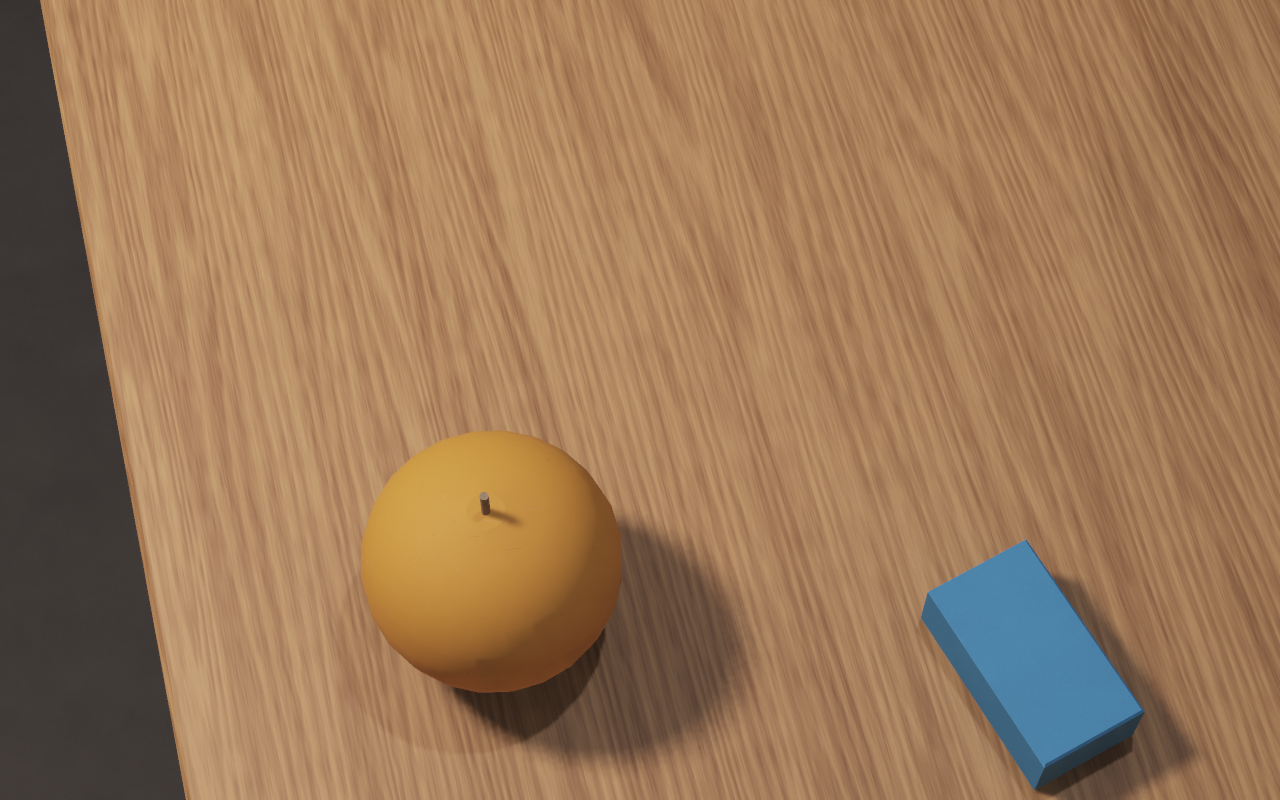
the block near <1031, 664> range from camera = 73.0 cm
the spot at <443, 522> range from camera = 69.9 cm
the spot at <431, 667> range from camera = 71.3 cm
